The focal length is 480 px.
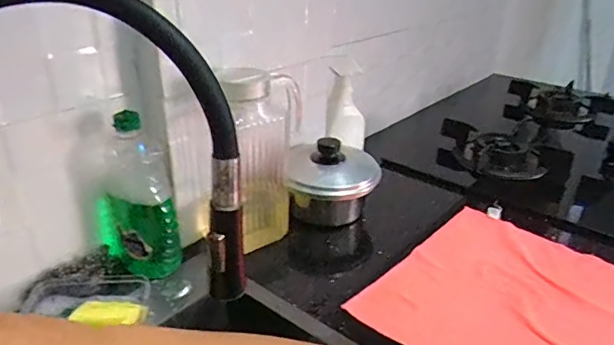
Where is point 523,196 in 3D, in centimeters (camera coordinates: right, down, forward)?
(47.1, 5.2, 104.0)

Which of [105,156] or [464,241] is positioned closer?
[105,156]

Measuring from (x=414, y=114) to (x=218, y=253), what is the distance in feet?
3.313

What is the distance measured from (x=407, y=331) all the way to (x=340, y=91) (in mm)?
480

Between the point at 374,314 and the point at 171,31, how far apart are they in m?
0.410

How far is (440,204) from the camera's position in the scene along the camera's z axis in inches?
37.36

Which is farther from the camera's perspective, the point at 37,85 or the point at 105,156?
the point at 105,156

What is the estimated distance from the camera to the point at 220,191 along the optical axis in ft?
1.274

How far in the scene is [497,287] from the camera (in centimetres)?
65.5

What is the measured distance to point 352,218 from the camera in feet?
2.635

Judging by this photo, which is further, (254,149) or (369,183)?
(369,183)

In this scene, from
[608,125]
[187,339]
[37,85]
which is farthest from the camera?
[608,125]

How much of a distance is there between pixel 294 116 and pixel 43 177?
13.28 inches

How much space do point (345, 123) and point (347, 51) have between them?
0.134 meters

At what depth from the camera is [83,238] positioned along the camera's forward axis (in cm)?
63.8

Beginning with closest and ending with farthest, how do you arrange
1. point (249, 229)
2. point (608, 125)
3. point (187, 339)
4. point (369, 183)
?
point (187, 339) → point (249, 229) → point (369, 183) → point (608, 125)

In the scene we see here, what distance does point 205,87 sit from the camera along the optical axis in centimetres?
35.8

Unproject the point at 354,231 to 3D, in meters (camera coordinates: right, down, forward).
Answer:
(0.080, 0.099, 0.811)

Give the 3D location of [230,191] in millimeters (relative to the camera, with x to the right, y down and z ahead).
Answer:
(-62, 16, 390)

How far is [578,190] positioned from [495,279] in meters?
1.802

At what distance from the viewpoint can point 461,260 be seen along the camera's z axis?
0.707 meters

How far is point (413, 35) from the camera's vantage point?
115.3cm

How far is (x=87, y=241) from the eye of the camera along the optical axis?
64.3 cm
